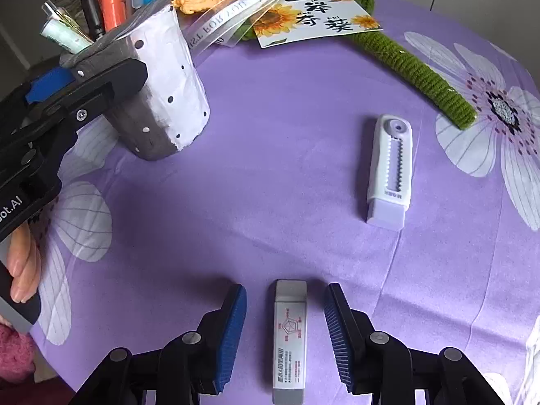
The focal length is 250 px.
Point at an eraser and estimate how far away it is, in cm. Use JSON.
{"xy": [289, 340], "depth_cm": 11.2}
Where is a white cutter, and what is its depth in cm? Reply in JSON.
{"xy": [388, 172], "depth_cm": 13.0}
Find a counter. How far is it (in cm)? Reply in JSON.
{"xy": [288, 174], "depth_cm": 14.6}
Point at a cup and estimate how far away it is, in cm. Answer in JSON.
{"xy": [162, 96], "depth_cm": 11.0}
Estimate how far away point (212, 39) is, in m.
0.163
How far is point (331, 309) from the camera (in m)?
0.101
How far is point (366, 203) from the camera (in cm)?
13.9
